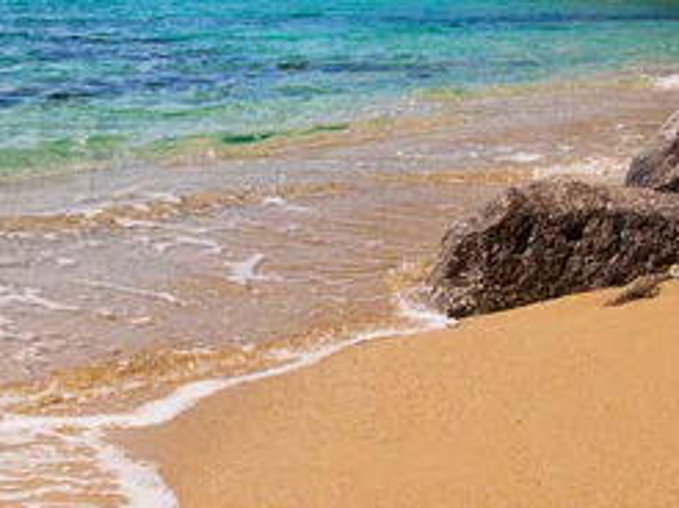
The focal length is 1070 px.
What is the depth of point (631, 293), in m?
6.336
